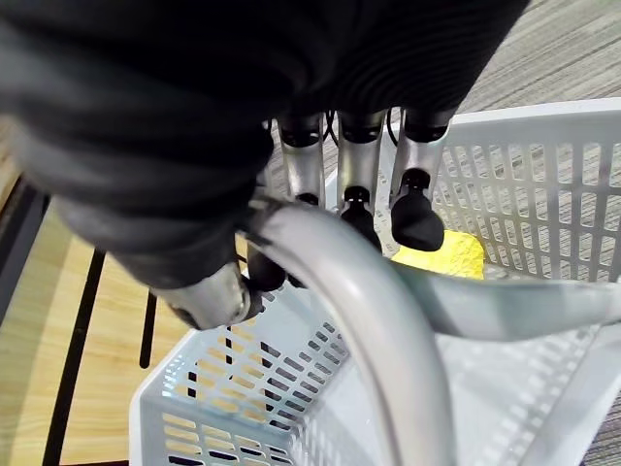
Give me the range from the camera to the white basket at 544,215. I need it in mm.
approximately 246mm

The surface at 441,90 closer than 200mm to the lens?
yes

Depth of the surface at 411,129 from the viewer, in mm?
approximately 121mm

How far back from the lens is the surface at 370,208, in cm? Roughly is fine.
approximately 15cm

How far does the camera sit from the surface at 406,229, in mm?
approximately 126mm

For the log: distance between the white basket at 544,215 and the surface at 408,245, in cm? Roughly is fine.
approximately 20cm

